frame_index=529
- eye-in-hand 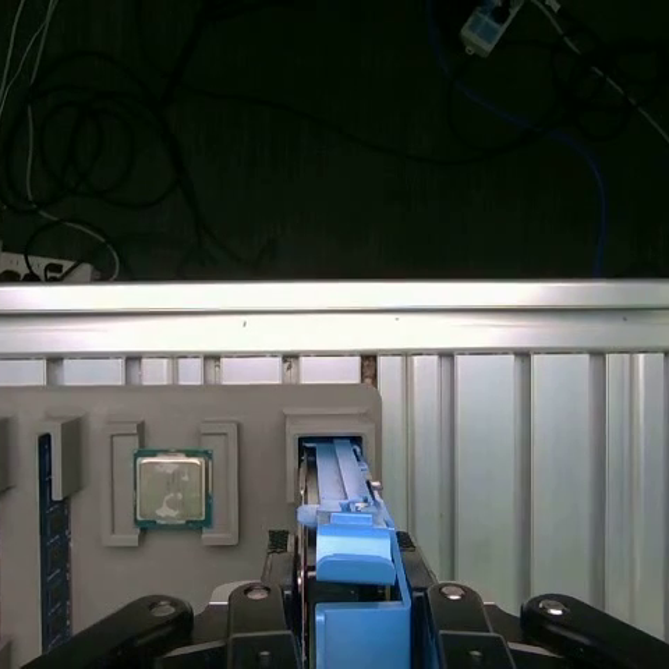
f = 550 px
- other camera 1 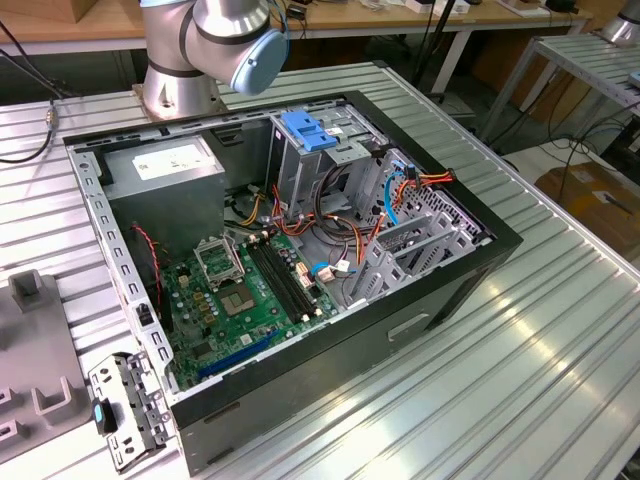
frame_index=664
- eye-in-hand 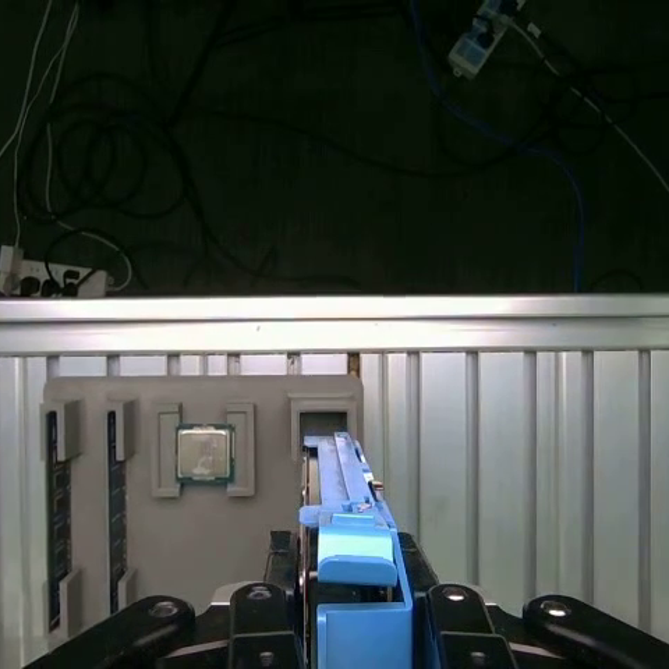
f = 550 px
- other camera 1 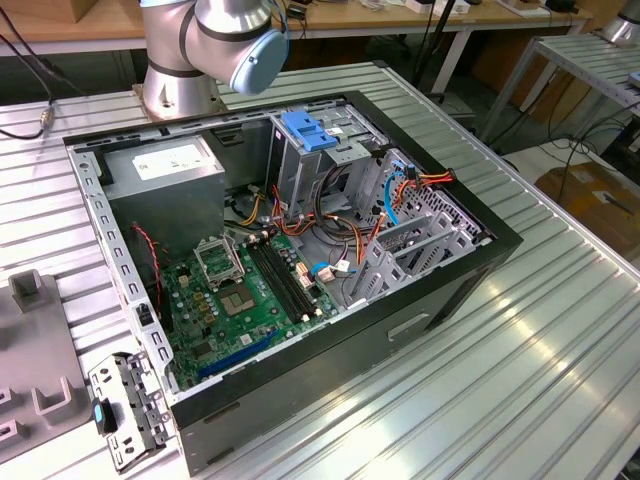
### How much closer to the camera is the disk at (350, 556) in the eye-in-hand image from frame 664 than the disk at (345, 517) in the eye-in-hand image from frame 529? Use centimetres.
2.4

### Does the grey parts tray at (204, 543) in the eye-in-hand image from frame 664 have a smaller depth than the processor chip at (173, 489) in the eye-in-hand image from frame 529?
no

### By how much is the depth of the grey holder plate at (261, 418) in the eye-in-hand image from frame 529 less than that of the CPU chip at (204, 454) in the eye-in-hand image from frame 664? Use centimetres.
6.8

